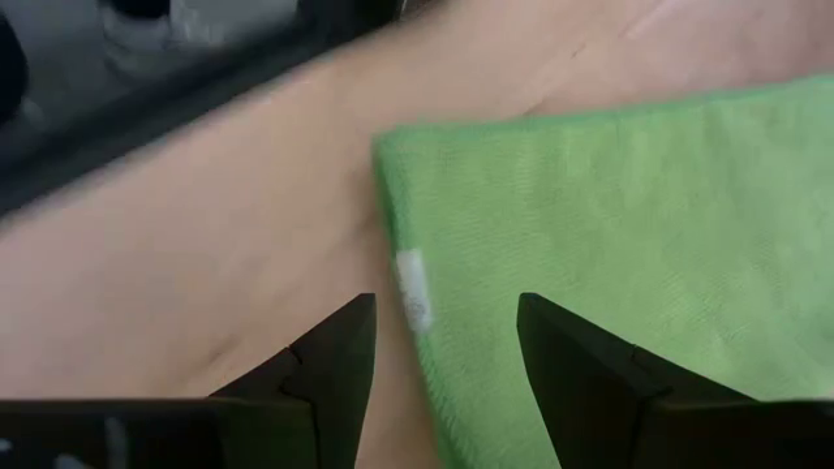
[INFO] jaw tips to the green towel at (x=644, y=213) forward along the approach axis: 77mm
[INFO] end effector aim correction toward the green towel: right 88mm, then up 3mm
